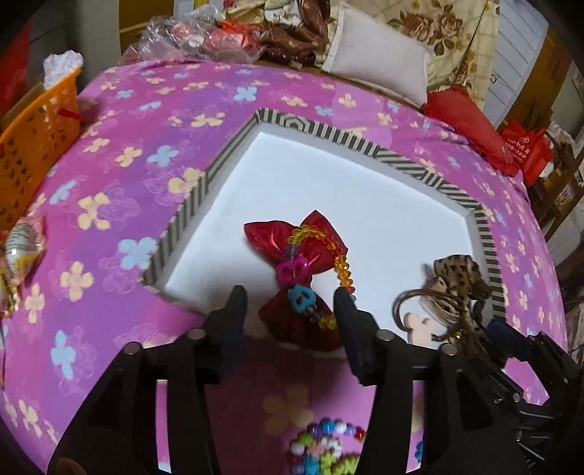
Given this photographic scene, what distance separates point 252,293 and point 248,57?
63.2 cm

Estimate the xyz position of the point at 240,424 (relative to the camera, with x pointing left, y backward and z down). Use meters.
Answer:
(0.033, -0.111, 0.125)

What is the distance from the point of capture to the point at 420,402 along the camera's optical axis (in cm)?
13.1

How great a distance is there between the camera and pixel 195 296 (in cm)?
15.1

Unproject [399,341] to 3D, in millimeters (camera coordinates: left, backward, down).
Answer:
(-42, -73, 39)

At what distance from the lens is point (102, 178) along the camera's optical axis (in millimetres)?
190

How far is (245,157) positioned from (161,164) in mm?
97

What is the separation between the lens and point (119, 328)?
0.412ft

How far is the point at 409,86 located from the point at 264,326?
84.5cm

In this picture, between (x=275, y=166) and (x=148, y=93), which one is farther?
(x=148, y=93)

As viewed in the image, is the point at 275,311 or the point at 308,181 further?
the point at 308,181

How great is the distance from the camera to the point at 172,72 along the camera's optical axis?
0.37 metres

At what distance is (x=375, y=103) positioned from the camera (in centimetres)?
39.6

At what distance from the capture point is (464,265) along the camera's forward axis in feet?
0.48

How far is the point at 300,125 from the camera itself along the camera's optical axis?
0.24 meters

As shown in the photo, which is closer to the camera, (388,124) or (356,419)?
(356,419)

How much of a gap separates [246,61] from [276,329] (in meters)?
0.64
